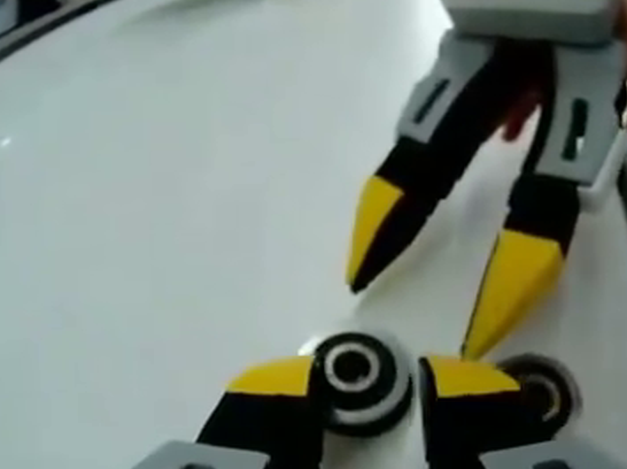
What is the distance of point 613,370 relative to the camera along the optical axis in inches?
4.83

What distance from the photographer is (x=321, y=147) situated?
251 mm

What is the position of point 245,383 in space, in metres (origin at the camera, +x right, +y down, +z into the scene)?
(-0.019, 0.040, 0.096)

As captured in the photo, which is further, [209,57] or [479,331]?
[209,57]

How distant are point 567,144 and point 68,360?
0.237 metres

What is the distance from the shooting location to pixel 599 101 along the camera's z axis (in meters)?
0.098

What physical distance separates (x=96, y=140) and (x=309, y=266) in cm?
24.0

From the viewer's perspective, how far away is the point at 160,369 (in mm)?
152

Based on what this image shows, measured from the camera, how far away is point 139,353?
157 millimetres

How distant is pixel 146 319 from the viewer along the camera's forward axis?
170 millimetres

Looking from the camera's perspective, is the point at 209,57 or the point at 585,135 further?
the point at 209,57

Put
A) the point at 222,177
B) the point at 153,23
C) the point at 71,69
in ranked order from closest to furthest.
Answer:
the point at 222,177 → the point at 71,69 → the point at 153,23

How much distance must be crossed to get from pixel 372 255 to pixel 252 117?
183mm

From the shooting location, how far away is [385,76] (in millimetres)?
323

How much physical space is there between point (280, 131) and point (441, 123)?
0.490ft

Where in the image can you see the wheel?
[356, 386]

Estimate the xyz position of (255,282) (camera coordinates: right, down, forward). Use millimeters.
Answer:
(-28, 23, 181)

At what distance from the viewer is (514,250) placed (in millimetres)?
111
